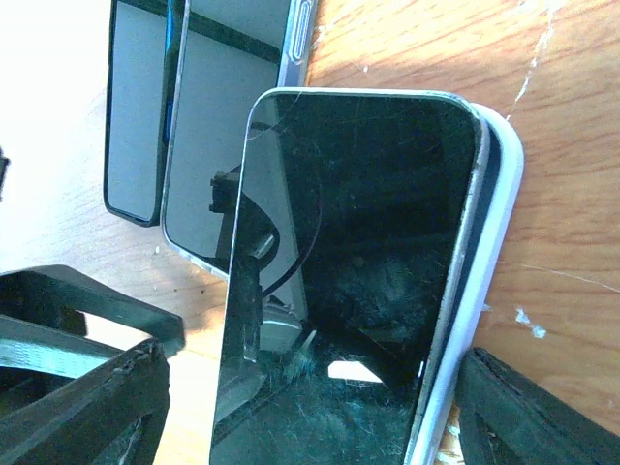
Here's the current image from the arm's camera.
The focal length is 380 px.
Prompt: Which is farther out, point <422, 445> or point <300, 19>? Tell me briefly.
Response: Point <300, 19>, by depth.

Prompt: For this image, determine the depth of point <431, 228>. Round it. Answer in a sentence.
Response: I'd estimate 3 in.

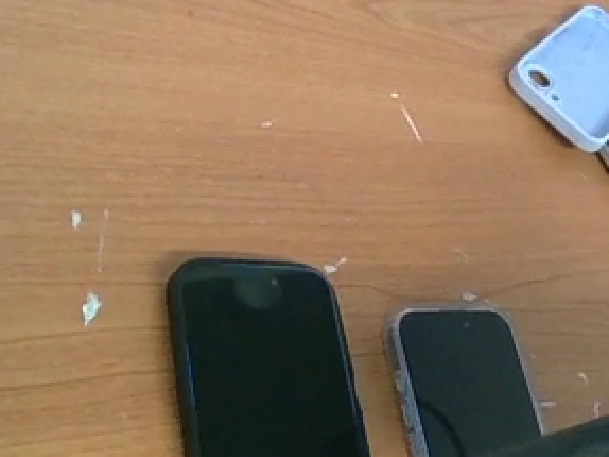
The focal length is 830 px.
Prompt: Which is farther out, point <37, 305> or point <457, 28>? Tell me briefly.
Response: Point <457, 28>, by depth.

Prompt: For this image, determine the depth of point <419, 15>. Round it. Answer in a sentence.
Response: I'd estimate 20 in.

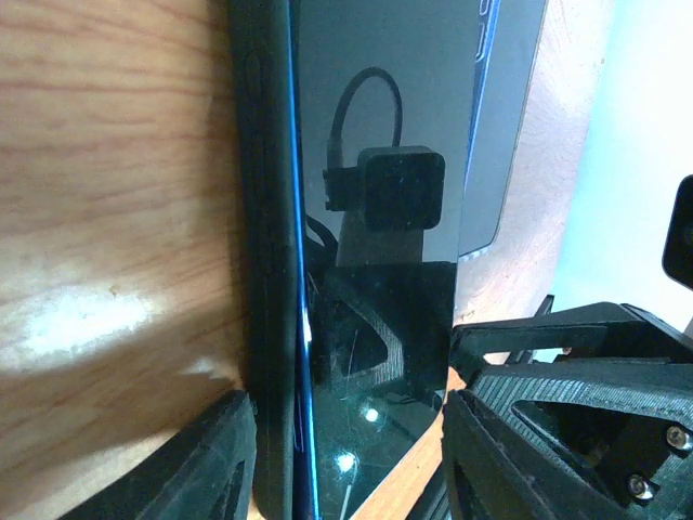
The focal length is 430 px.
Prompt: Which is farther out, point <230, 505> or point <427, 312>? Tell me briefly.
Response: Point <427, 312>, by depth.

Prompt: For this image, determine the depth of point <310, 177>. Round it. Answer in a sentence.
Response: I'd estimate 3 in.

